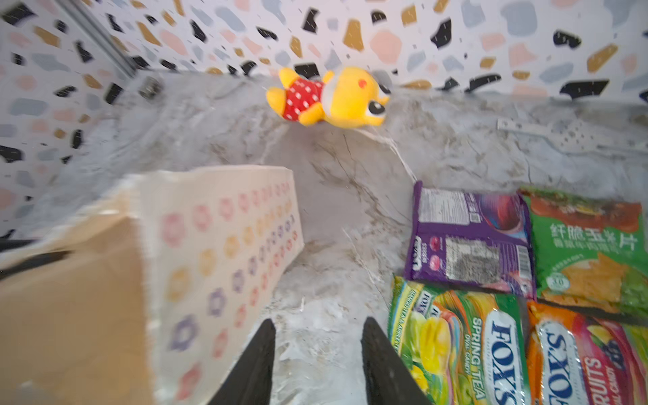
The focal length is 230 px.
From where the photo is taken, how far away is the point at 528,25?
336 mm

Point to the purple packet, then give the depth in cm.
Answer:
[470, 245], 28.9 cm

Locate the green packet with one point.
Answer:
(589, 252)

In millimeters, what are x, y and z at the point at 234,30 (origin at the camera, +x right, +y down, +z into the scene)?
(-180, -338, 479)

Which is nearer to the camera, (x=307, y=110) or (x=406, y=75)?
(x=307, y=110)

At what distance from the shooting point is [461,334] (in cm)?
24.9

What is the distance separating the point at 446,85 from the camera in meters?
0.448

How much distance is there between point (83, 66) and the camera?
56.4cm

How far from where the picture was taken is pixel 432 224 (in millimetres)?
308

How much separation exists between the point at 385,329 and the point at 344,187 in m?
0.203

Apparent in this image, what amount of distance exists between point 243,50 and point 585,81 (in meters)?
0.644

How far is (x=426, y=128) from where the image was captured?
404 millimetres

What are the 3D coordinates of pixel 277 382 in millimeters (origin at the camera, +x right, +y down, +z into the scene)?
(-52, 215, 286)

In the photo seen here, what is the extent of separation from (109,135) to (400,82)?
668 mm

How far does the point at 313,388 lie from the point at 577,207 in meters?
0.398

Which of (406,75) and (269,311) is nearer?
(269,311)

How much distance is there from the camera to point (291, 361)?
293 millimetres

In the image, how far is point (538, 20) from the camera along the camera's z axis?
1.073 ft

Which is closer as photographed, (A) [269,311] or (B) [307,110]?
(A) [269,311]

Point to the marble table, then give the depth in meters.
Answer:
[333, 217], 0.363 meters
